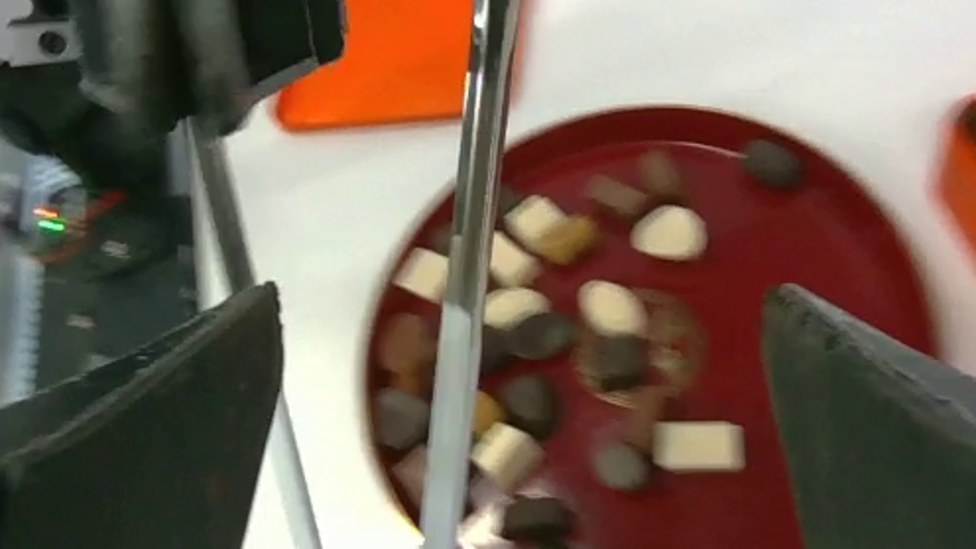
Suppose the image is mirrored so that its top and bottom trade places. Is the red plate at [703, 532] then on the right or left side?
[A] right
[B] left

[A] right

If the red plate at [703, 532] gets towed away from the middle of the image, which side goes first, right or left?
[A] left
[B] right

[B] right

